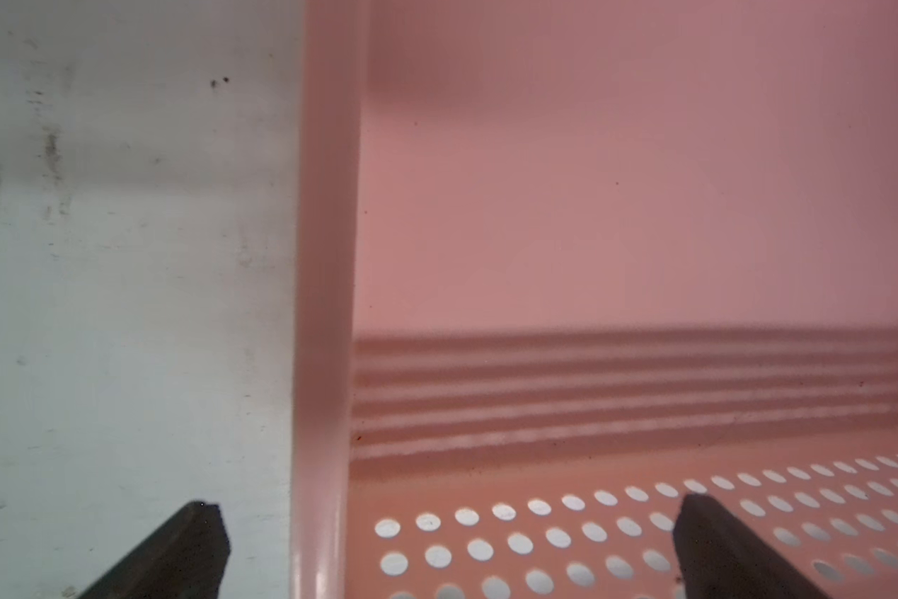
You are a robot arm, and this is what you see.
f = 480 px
Input: Does the pink basket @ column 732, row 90 appear on the left or right relative to the tool tip?
1) left
2) right
Output: 2)
Input: How far must I push the gripper forward so the fingertips line up with the pink basket?
1) 104 mm
2) 316 mm
3) 218 mm
4) 150 mm
Output: 4)
Input: How far above or below the gripper's pointing line does the pink basket sit in the in-hand camera?
1) 53 mm up
2) 53 mm down
Output: 1)
